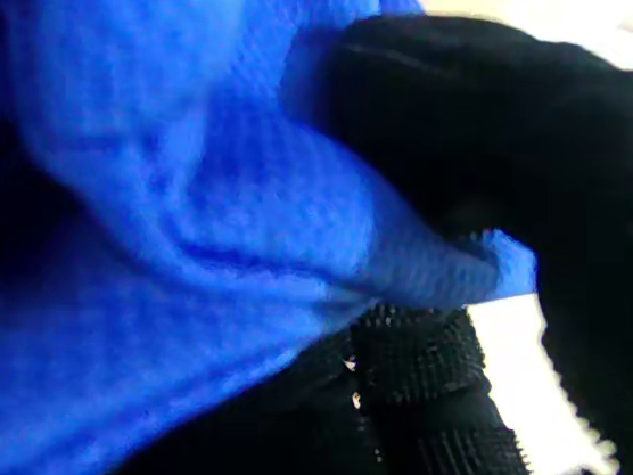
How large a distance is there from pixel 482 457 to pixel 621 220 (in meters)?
0.052

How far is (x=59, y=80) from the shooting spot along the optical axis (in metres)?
0.066

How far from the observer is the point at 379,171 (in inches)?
3.19

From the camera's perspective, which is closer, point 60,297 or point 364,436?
point 60,297

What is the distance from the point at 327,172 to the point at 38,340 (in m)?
0.038

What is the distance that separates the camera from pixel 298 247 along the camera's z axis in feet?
0.233

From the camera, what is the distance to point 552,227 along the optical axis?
2.70 inches

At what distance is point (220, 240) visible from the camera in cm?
7.0

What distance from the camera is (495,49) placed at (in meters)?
0.077

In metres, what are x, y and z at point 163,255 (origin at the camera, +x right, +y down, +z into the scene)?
(-0.017, 0.002, 0.069)

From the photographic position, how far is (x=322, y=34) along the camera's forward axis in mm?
86

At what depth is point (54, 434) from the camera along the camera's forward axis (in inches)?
2.63

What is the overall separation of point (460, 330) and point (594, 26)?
396 millimetres

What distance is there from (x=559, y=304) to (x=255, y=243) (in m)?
0.034

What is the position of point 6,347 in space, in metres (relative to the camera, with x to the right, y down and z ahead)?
(-0.034, 0.012, 0.068)

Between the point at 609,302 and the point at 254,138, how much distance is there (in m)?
0.043

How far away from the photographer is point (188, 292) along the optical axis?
0.071 metres

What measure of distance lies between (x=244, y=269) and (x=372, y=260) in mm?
16

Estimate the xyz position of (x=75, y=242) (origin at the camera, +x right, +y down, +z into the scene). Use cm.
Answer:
(-2.9, 0.1, 7.3)

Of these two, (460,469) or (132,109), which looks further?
(460,469)

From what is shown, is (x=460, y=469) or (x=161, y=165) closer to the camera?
(x=161, y=165)
